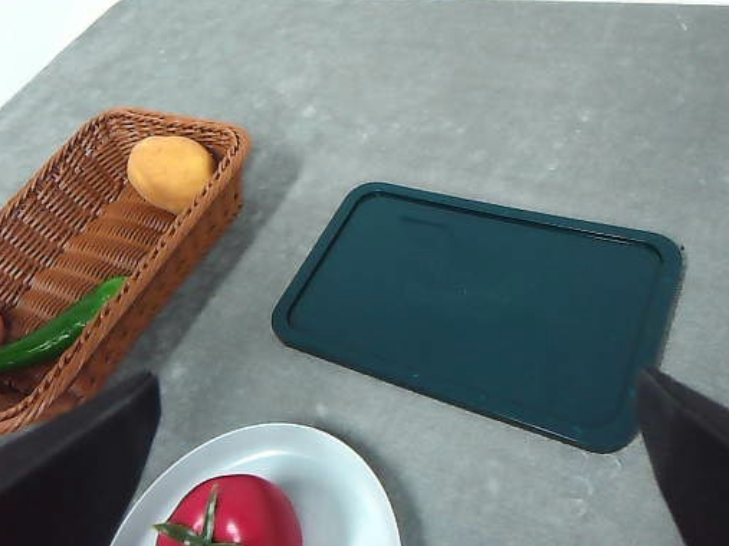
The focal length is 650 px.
How far should the hand move laterally to line up with the tomato seen at (230, 530)?
left: 86 millimeters

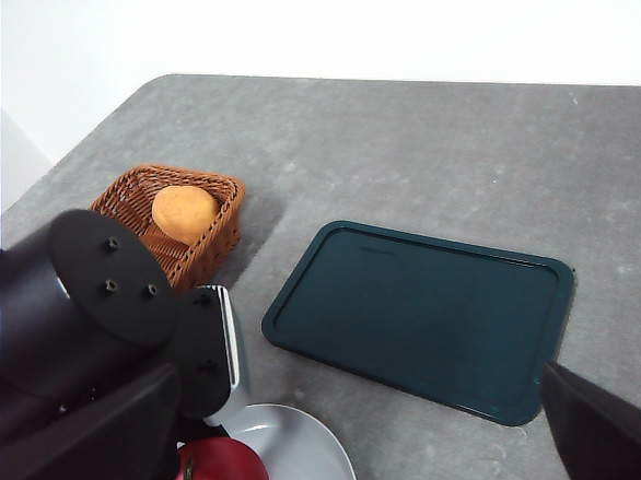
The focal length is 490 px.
How far should the hand move laterally to line up with the wicker basket seen at (209, 230)?
left: 157 millimeters

